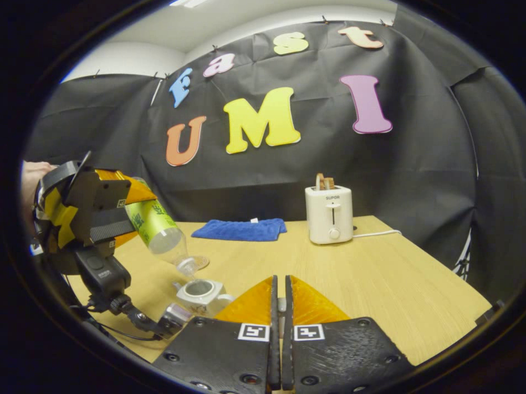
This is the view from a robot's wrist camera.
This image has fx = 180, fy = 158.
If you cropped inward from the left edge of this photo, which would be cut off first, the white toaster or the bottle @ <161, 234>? the bottle
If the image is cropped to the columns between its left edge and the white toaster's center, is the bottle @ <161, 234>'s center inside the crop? yes
